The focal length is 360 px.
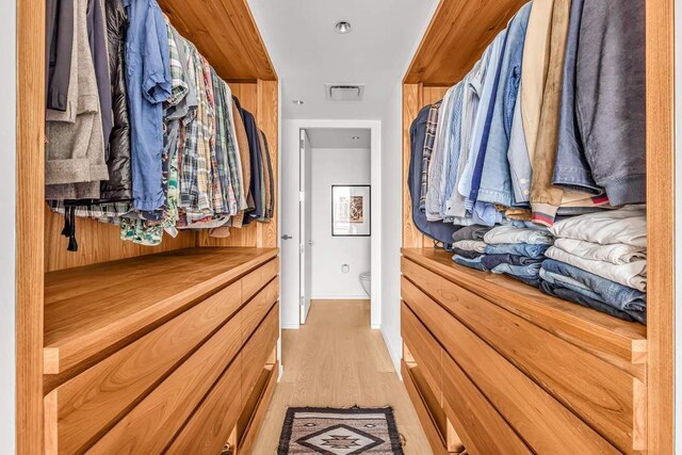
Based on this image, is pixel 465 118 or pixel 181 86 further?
pixel 465 118

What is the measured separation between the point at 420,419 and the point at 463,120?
147 cm

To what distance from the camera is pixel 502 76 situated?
107 centimetres

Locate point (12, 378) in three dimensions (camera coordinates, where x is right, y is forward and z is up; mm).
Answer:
(-418, 460, -192)

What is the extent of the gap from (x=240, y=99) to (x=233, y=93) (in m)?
0.07

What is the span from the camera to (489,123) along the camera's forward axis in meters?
1.10

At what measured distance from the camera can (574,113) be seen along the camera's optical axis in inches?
30.4

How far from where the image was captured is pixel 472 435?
114cm

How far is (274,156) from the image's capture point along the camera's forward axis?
2381mm

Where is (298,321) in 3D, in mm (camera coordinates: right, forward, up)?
(-399, 3432, -890)

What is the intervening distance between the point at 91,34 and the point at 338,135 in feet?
10.6

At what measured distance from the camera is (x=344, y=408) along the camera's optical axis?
1985 millimetres

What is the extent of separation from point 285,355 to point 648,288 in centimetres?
253

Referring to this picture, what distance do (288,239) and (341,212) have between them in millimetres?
1382

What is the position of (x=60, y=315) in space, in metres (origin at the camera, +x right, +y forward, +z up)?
(-0.51, 0.66, -0.16)

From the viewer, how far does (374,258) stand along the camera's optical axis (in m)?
3.47

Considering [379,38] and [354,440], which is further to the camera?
[379,38]

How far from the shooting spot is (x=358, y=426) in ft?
5.97

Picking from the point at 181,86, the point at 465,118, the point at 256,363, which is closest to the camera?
the point at 181,86

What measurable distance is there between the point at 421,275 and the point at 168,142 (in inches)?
50.3

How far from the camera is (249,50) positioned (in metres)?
1.94

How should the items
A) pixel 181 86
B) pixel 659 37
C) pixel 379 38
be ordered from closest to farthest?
pixel 659 37, pixel 181 86, pixel 379 38

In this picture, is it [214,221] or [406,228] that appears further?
[406,228]
